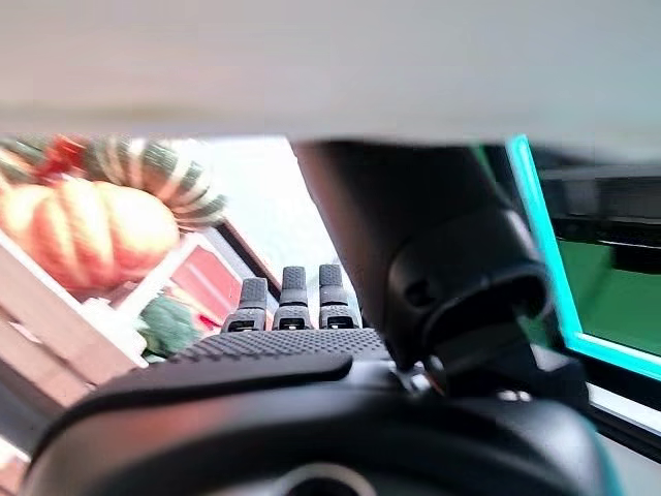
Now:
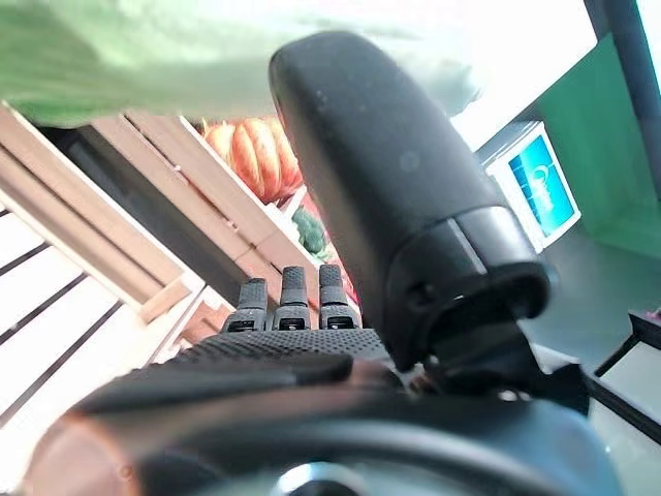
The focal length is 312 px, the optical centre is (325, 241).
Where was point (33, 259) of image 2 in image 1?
out of view
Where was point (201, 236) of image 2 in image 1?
out of view
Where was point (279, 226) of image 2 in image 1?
[104, 333]
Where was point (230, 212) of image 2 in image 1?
[24, 314]
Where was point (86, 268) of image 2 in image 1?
out of view
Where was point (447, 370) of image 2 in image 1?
on the gripper
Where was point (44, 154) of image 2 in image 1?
out of view
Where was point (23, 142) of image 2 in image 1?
out of view
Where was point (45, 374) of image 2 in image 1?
out of view
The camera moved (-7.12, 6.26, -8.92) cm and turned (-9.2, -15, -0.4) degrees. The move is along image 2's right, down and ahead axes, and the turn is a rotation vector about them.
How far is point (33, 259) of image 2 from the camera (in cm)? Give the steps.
Same point in image 1: out of view, so can't triangulate
Depth by eye ≈ 46.6 cm
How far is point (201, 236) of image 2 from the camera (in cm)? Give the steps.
Same point in image 1: out of view, so can't triangulate
Depth by eye ≈ 52.3 cm
